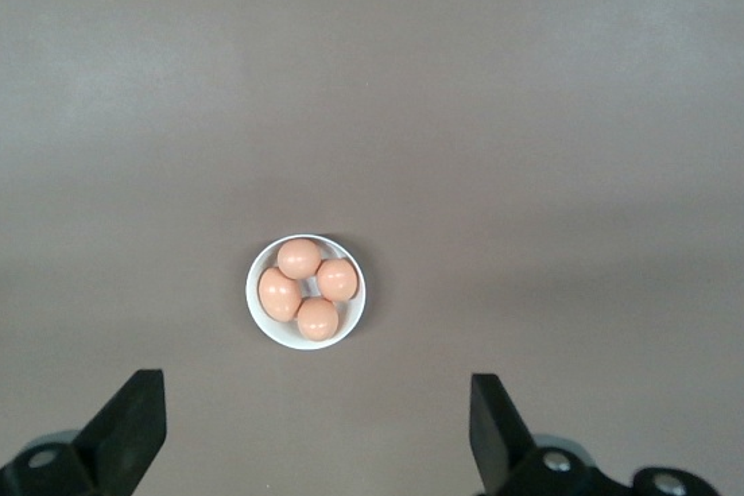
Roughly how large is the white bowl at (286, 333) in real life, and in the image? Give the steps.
Physical span ≈ 12.0 cm
Opposite edges: (263, 249), (347, 333)
Span in the image = sqrt((347 - 263)^2 + (333 - 249)^2) = 119 px
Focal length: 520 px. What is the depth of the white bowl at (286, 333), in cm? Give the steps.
Distance from the camera = focal length * physical span / span in the image = 520 * 12.0 / 119 = 52.4 cm
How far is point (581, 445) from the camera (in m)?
0.581
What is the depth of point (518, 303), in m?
0.561
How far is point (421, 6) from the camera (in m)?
0.520
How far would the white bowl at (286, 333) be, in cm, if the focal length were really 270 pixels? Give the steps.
Distance from the camera = focal length * physical span / span in the image = 270 * 12.0 / 119 = 27.2 cm
